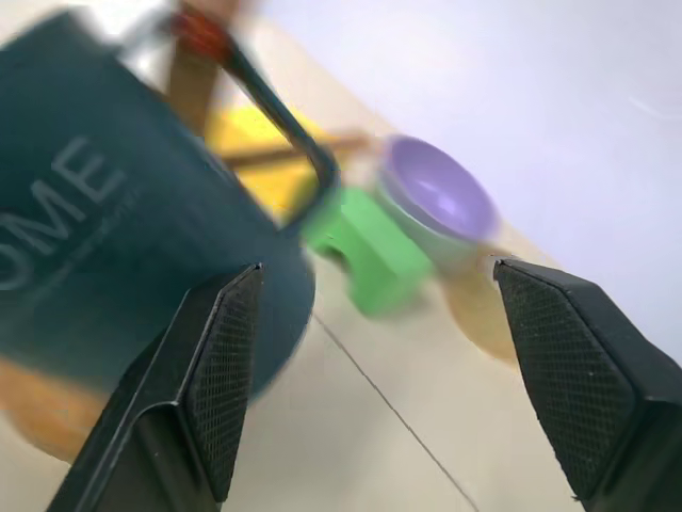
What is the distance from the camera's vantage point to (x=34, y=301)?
0.254 feet

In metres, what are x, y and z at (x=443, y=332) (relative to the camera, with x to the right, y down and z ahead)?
(0.099, 0.070, 0.382)

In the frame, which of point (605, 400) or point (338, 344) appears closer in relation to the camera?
point (605, 400)

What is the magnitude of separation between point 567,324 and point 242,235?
0.221 ft

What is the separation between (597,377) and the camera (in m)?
0.06

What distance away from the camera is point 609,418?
0.203ft

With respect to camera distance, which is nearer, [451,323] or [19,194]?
[19,194]

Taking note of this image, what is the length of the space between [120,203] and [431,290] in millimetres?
376

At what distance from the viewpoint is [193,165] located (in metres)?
0.09

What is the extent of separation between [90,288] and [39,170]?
2.2 centimetres

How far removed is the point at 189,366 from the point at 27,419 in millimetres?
187

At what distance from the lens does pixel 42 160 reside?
72 mm

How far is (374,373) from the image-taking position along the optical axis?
31.1cm

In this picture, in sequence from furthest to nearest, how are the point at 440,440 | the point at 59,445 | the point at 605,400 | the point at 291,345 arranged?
the point at 440,440 > the point at 59,445 > the point at 291,345 > the point at 605,400

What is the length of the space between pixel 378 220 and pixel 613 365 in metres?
0.30

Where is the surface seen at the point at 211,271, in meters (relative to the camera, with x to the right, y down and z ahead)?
(-0.026, 0.003, 0.088)

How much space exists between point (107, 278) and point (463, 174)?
0.43 m

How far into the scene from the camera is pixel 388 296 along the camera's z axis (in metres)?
0.34

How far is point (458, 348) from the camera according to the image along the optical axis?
37.4cm

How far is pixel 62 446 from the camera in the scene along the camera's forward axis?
18.6 centimetres

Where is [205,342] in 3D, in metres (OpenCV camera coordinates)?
(-0.020, 0.014, 0.066)

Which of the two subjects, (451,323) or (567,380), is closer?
(567,380)

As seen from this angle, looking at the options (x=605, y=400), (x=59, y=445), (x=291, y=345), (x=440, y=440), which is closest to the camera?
(x=605, y=400)
